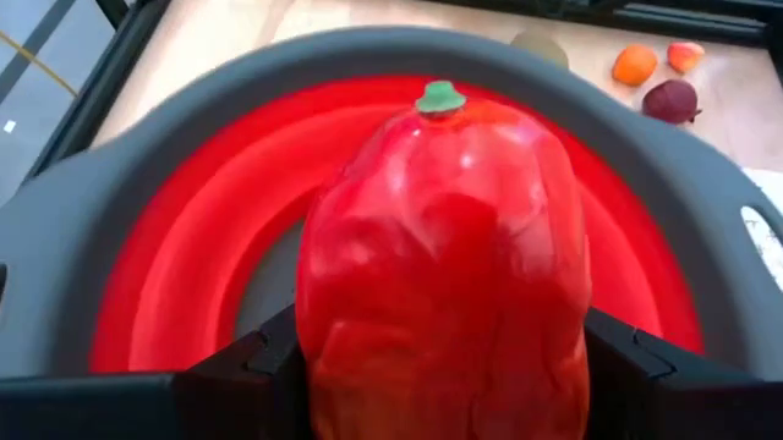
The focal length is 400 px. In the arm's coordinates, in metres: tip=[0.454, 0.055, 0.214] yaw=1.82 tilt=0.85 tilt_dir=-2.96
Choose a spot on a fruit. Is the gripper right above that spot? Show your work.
Fruit: at (447, 269)
Where the gripper would land: (431, 293)
Gap right in the picture ≈ -0.004 m
Gap up in the picture ≈ -0.012 m (measured parallel to the ground, though from here the point appears above the landing spot)
Picture right, in the arm's axes = (cos(yaw), sin(yaw)) = (cos(1.82), sin(1.82)) = (-0.247, 0.969)
Picture up, in the arm's axes = (-sin(yaw), cos(yaw)) = (-0.969, -0.247)
Move = gap right × picture right + gap up × picture up = -0.004 × (-0.247, 0.969) + (-0.012) × (-0.969, -0.247) = (0.013, -0.001) m
Goal = tip + move = (0.454, 0.055) + (0.013, -0.001) = (0.467, 0.054) m
Distance to move = √(0.013² + (-0.001)²) = 0.013 m
Lined up (within 0.02 m)? 0.013 < 0.02, so yes
